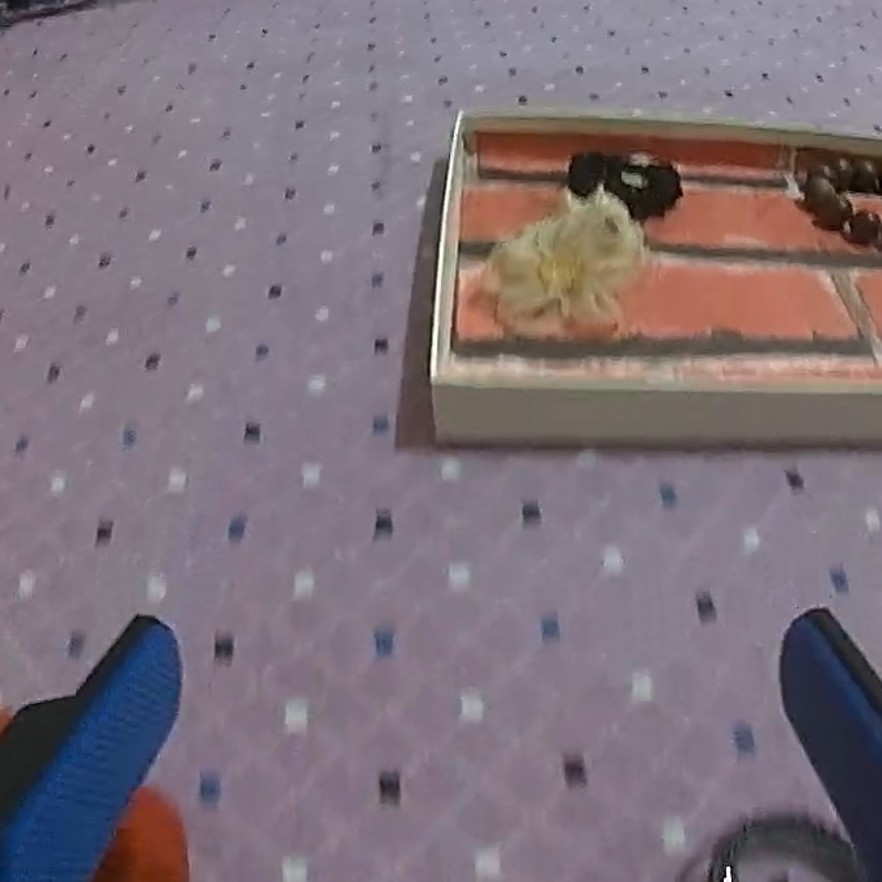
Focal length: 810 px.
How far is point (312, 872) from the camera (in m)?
0.190
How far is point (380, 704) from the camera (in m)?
0.232
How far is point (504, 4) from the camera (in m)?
0.748
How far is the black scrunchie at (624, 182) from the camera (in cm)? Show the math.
True span ~ 6.6 cm
Edge pixels: (566, 167), (678, 200)
Span in pixels = sqrt((678 - 566)**2 + (200 - 167)**2) = 117 px
Depth = focal length * true span / span in pixels = 810 * 6.6 / 117 = 45.7 cm
